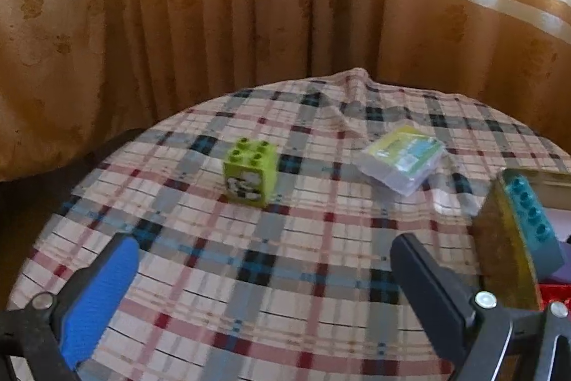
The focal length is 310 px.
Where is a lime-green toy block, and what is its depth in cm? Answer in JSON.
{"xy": [250, 173], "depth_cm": 20.9}
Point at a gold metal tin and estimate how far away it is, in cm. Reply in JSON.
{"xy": [504, 247], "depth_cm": 13.7}
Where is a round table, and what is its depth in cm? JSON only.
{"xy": [272, 331], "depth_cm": 14.7}
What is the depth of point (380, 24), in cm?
51.9
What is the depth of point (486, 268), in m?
0.154
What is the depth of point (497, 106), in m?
0.448
